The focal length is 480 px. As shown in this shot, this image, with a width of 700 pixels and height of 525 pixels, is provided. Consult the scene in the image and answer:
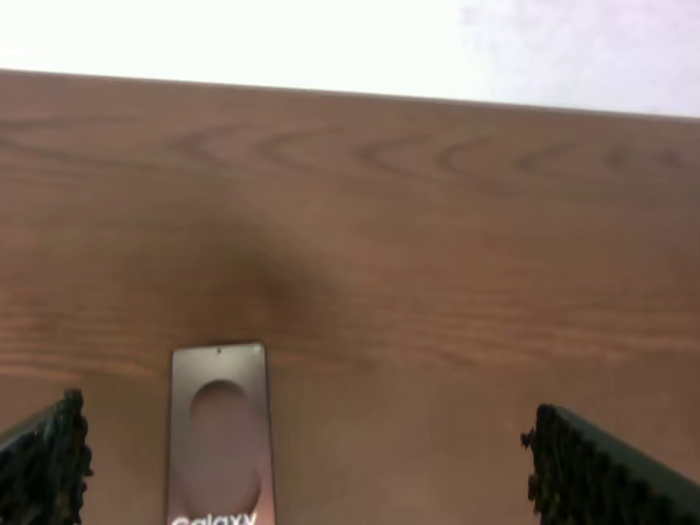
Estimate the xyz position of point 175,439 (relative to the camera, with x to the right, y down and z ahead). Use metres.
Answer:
(-0.128, 0.130, 0.340)

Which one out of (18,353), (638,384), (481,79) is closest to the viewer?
(18,353)

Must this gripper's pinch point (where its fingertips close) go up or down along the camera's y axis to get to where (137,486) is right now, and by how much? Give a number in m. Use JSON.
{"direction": "down", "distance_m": 0.125}

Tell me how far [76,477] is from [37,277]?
0.37 metres

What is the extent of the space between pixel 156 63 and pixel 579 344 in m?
0.53

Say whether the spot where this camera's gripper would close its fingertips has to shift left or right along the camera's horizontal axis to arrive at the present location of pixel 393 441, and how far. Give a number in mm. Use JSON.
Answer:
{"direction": "right", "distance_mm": 41}

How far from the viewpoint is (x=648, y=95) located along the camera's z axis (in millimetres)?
659

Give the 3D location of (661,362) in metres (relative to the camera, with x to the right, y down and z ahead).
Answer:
(0.302, 0.097, 0.476)

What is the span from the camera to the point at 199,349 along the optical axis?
37.7 cm

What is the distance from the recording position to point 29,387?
1.120 ft

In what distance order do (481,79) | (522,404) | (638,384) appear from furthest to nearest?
(481,79), (638,384), (522,404)

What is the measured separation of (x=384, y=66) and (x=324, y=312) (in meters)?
0.31

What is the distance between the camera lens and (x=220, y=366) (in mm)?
372

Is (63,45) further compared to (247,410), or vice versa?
(63,45)

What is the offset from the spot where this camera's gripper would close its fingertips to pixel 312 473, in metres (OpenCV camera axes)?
(-0.022, 0.126, 0.261)

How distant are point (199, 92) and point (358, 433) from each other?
41.1 centimetres

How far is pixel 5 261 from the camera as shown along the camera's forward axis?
38.7 centimetres

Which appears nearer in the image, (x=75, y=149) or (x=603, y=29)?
(x=75, y=149)

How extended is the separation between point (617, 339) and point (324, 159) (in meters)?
0.35

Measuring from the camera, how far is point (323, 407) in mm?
383

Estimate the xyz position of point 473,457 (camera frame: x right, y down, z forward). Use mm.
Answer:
(99, 158, 389)

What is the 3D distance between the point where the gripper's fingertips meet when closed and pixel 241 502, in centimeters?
28.4

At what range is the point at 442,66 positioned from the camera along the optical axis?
56.9 centimetres

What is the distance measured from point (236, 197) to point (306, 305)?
13.5cm

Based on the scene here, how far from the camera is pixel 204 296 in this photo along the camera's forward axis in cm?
41.0

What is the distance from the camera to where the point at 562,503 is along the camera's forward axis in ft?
0.30
